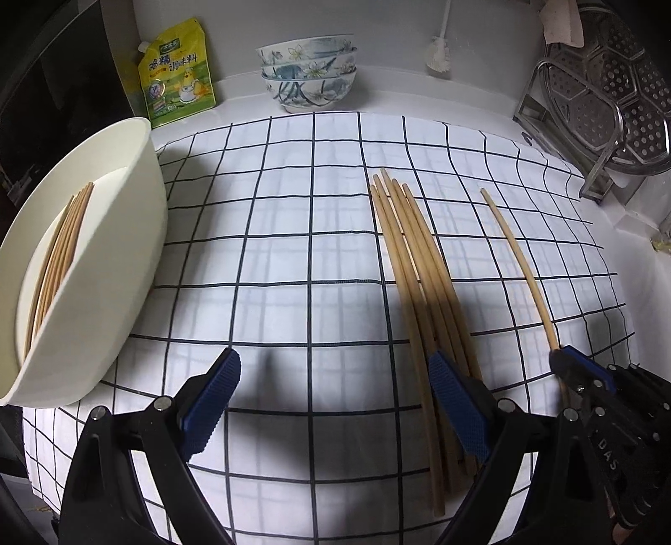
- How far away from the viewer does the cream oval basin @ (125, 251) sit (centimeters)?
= 10.9
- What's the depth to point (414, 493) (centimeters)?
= 10.0
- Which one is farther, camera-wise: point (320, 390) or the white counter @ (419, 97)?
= white counter @ (419, 97)
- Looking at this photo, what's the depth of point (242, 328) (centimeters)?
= 14.5
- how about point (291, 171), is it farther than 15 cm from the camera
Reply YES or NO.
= YES.
